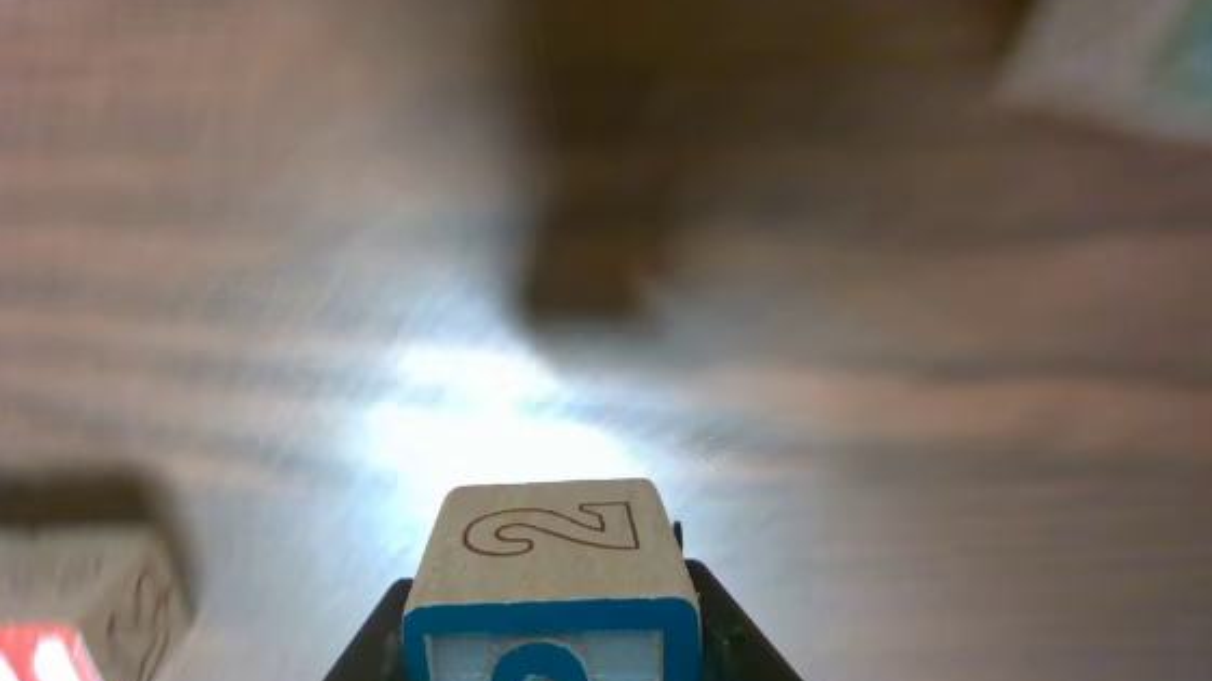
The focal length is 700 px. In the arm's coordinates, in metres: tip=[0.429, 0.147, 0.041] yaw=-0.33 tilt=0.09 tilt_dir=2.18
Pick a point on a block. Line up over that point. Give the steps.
Block: pixel (551, 604)
Where the gripper would land: (526, 630)
Error right in the image ≈ 0.004 m
Error up in the image ≈ 0.015 m
Image right, in the arm's axes = (cos(yaw), sin(yaw)) = (cos(-0.33), sin(-0.33)) = (0.946, -0.324)
Image up, in the arm's axes = (-sin(yaw), cos(yaw)) = (0.324, 0.946)
Move = error right · image right + error up · image up = 0.004 · (0.946, -0.324) + 0.015 · (0.324, 0.946) = (0.009, 0.013) m
New position = tip + move = (0.429, 0.147) + (0.009, 0.013) = (0.438, 0.160) m
Distance to move = √(0.009² + 0.013²) = 0.016 m
Lined up before moving (within 0.02 m)? 0.016 < 0.02, so yes
